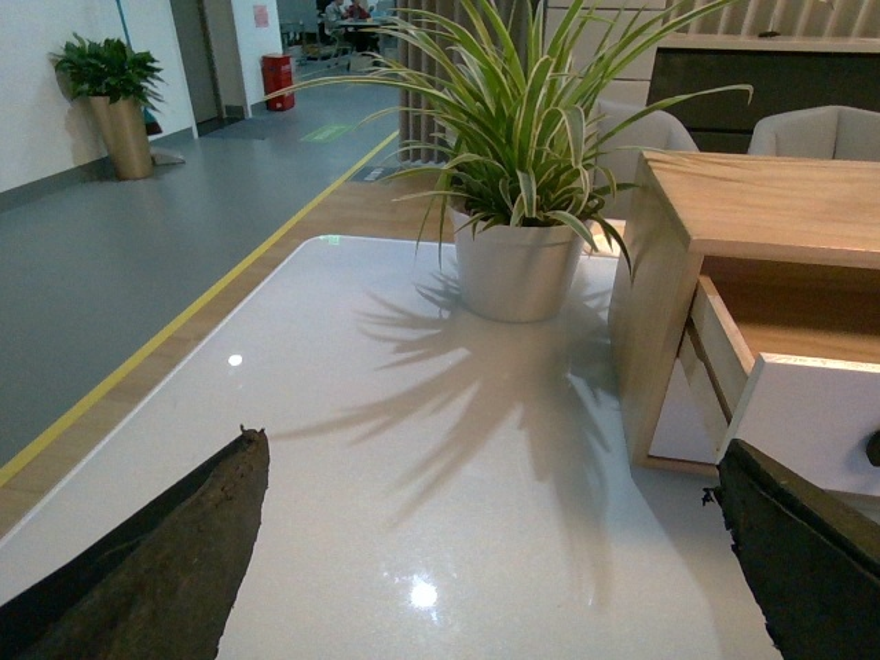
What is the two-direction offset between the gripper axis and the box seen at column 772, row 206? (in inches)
In the gripper's frame, pointing the fingers straight at the box seen at column 772, row 206 calls for a shift of 9.5 in right and 2.0 in down.
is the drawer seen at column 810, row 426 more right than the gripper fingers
Yes
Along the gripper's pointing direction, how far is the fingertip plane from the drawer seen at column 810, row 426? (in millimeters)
135 mm forward.
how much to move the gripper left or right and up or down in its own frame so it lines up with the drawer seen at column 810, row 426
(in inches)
It's 6.9 in right and 4.1 in down in the gripper's frame.
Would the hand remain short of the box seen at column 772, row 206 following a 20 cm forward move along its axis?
Yes
